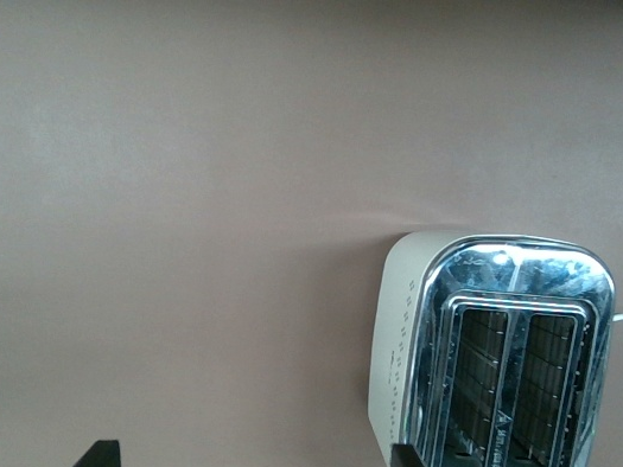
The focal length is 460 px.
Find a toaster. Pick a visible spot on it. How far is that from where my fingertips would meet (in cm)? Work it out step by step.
Where the fingertips would meet: pixel (259, 453), depth: about 16.4 cm
Toaster: pixel (494, 322), depth: about 35.6 cm
Forward = object depth - fingertip depth = 35.6 - 16.4 = 19.2 cm
Right of the fingertips: about 16.9 cm
Down from the fingertips: about -3.1 cm
Total distance = sqrt(forward^2 + right^2 + down^2) = sqrt(19.2^2 + 16.9^2 + (-3.1)^2) = 25.8 cm
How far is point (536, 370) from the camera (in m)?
0.379
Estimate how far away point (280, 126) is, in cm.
50.2
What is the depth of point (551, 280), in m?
0.342
